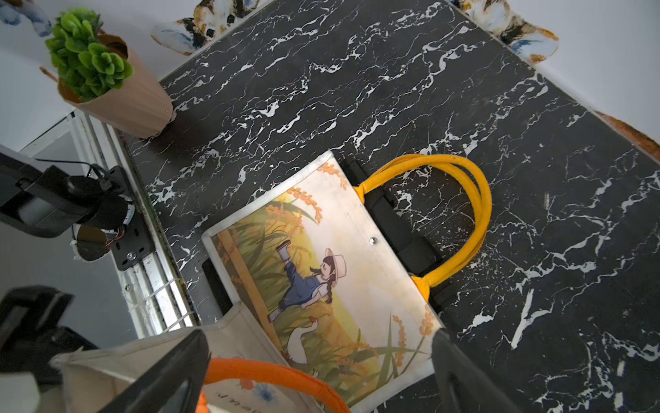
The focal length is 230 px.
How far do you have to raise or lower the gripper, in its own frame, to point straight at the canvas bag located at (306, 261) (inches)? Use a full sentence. The up/down offset of the canvas bag located at (306, 261) from the tool axis, in the gripper's frame, is 5.5 in down.
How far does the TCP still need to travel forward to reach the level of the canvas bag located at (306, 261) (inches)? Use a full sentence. The axial distance from the jaws to the canvas bag located at (306, 261) is 8.8 in.
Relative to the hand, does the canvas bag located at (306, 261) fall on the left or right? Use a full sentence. The side of the gripper that the canvas bag located at (306, 261) is on is the left.
